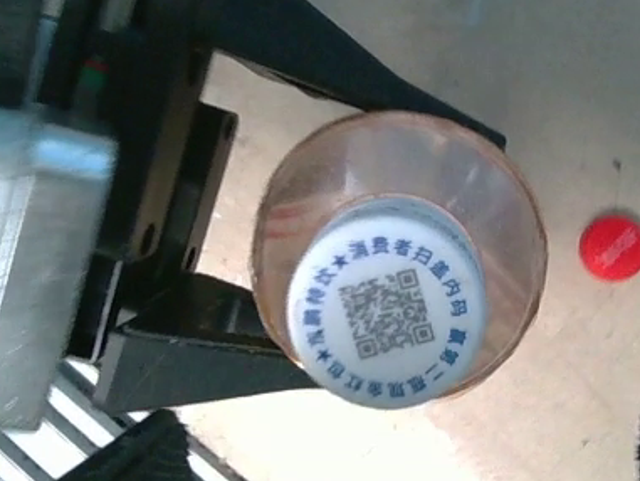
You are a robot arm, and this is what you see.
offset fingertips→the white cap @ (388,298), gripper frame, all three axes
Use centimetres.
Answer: 0.4 centimeters to the left, 1.9 centimeters up and 0.9 centimeters forward
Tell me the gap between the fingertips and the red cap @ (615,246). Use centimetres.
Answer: Around 22.1 centimeters
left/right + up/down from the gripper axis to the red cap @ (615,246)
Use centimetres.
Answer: 9.0 centimeters to the right and 7.5 centimeters down
